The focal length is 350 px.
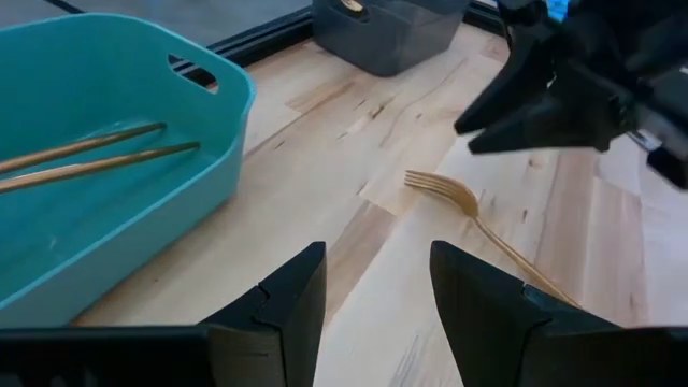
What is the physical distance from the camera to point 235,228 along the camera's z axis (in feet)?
0.743

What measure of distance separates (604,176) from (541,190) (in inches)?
3.49

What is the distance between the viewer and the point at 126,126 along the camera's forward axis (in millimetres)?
268

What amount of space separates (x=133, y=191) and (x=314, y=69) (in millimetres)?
234

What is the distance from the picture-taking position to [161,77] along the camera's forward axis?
24.9 centimetres

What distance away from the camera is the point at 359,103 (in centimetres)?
35.4

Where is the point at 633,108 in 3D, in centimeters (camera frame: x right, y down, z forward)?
(15.4, -4.8, 18.5)

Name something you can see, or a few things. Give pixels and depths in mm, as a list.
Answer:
- teal bin [108, 215]: 215 mm

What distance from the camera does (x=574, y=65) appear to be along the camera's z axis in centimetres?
19.7

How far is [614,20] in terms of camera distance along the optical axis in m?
0.197

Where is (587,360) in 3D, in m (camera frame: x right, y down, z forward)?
(0.032, 0.022, 0.046)

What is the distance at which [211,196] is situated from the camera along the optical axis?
0.688 ft

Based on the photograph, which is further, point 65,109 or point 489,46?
point 489,46

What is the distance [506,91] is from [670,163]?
0.100 meters

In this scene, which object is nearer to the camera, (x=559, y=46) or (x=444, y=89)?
(x=559, y=46)

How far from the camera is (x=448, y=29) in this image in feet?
1.468

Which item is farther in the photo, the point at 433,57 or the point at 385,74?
the point at 433,57

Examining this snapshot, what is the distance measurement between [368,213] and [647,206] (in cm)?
26.7
